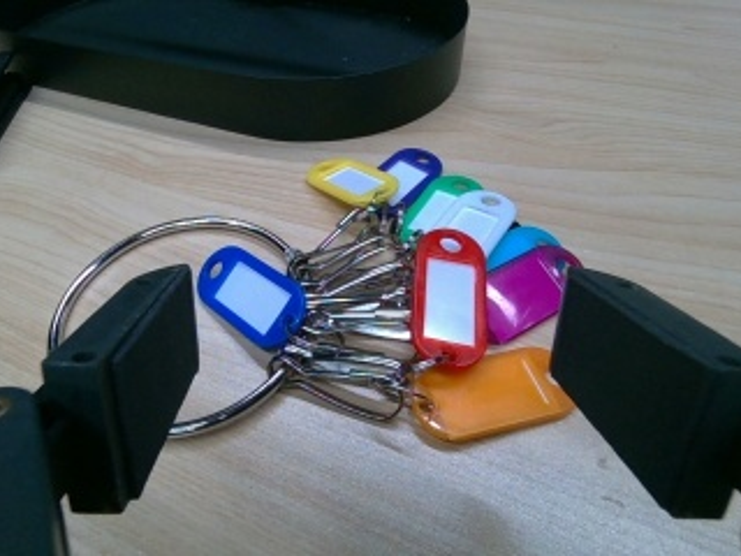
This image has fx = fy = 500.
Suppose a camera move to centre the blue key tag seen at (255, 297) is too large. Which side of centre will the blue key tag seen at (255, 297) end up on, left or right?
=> right
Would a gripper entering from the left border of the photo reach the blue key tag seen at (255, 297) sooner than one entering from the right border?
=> yes
